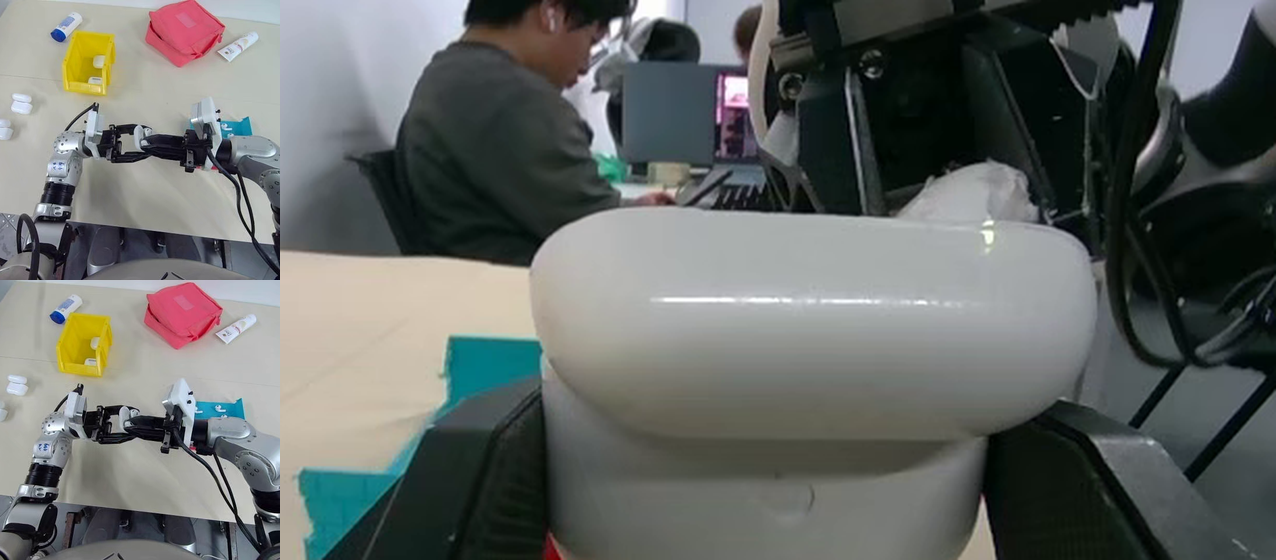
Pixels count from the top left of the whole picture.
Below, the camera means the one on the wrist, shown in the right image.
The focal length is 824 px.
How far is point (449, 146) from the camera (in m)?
0.981
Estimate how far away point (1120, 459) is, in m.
0.074
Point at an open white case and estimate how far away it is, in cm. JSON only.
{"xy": [814, 400], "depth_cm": 7.7}
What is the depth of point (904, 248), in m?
0.079
